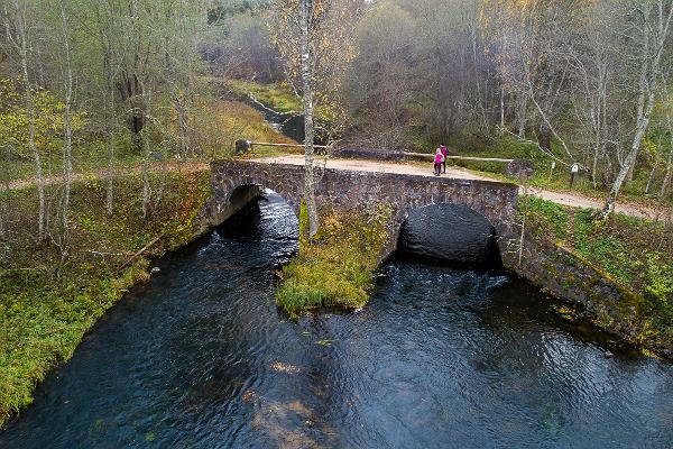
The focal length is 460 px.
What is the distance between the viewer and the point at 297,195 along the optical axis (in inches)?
1135

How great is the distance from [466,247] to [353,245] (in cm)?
811

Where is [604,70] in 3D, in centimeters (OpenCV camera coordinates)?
(1600, -922, 2728)

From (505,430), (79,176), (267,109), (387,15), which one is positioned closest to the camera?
(505,430)

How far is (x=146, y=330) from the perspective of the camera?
20.0 m

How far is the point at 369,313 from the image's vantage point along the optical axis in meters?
21.8

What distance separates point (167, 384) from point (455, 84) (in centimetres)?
4119

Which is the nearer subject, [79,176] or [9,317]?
[9,317]

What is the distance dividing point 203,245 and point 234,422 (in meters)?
16.2

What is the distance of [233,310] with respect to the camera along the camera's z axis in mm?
21734

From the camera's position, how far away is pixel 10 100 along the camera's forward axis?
31500 millimetres

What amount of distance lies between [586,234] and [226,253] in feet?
67.0

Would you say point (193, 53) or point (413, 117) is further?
point (413, 117)

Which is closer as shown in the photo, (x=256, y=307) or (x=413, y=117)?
(x=256, y=307)

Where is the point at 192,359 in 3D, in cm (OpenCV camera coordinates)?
(-577, 541, 1827)

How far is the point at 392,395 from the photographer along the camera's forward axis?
16.6m

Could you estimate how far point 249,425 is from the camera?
48.9ft

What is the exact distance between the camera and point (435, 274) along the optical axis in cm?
2606

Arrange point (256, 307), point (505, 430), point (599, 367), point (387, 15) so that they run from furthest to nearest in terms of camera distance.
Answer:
point (387, 15) → point (256, 307) → point (599, 367) → point (505, 430)

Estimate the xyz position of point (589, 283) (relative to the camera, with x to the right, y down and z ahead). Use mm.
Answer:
(12188, 2838, 21984)

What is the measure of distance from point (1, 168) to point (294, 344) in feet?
62.5

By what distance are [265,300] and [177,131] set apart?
732 inches

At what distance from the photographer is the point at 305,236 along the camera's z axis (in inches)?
1044
